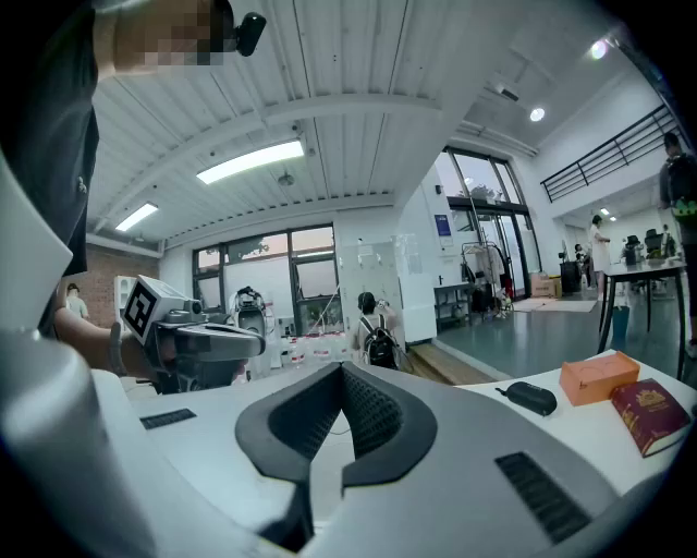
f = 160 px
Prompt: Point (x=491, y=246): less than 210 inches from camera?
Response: yes

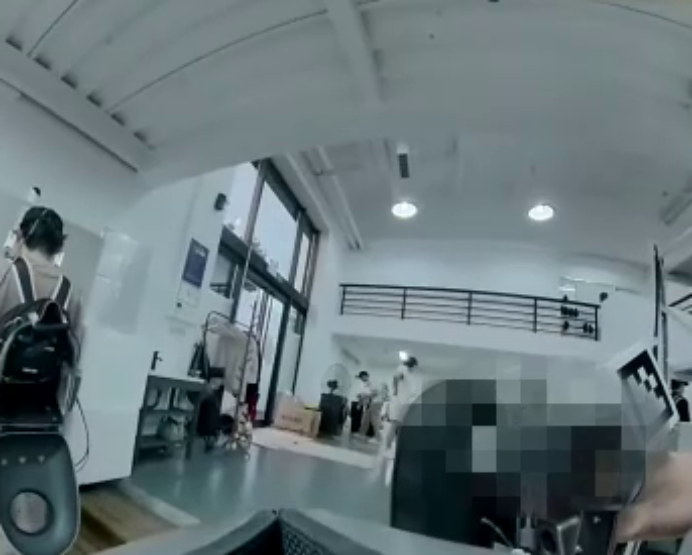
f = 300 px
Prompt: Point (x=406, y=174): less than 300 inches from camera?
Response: yes

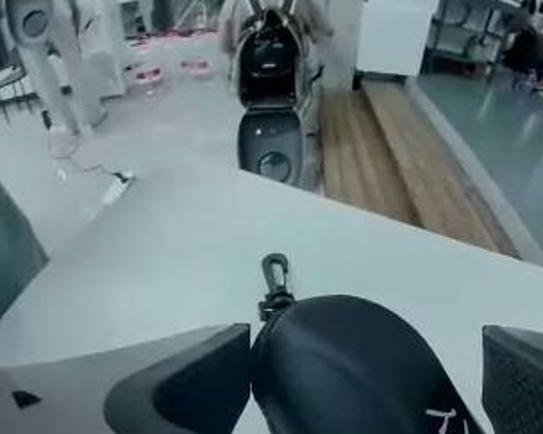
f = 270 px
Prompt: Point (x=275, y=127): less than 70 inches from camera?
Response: yes

